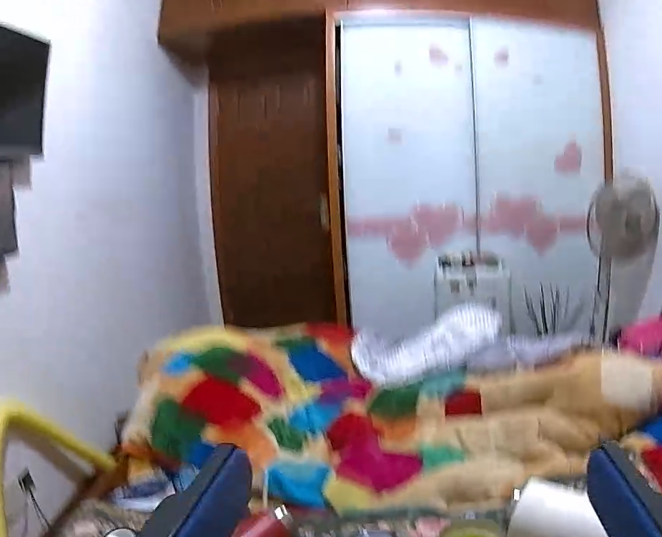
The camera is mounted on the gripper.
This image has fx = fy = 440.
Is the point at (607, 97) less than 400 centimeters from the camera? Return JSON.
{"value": true}
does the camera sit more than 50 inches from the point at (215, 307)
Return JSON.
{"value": true}
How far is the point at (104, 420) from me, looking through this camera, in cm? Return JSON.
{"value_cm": 166.7}
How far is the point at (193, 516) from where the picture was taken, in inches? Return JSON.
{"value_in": 3.3}
